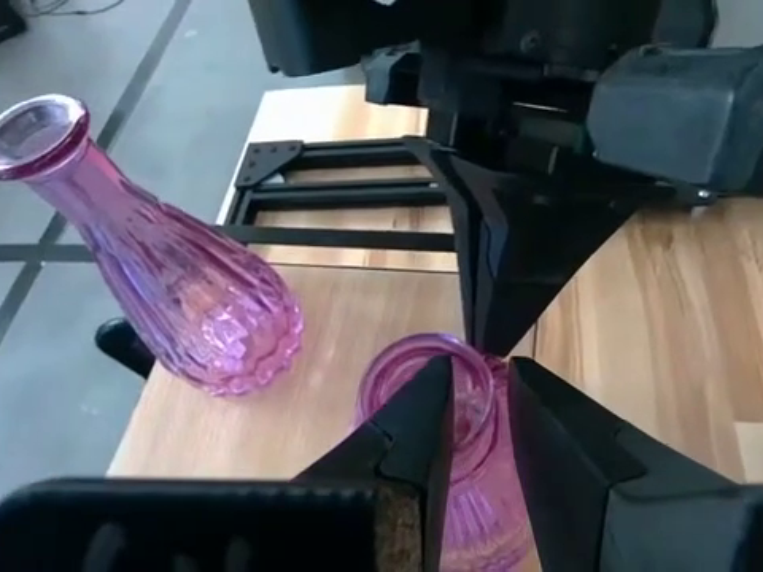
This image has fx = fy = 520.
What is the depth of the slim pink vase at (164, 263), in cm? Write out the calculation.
Actual span ≈ 14.6 cm
Edge pixels: (9, 109), (276, 375)
Apparent span = √((276 − 9)² + (375 − 109)²) = 377 px
Distance = focal length × actual span / apparent span = 520 × 14.6 / 377 = 20.1 cm
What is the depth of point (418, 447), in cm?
6.7
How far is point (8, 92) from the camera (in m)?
2.258
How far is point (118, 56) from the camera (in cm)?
231.5
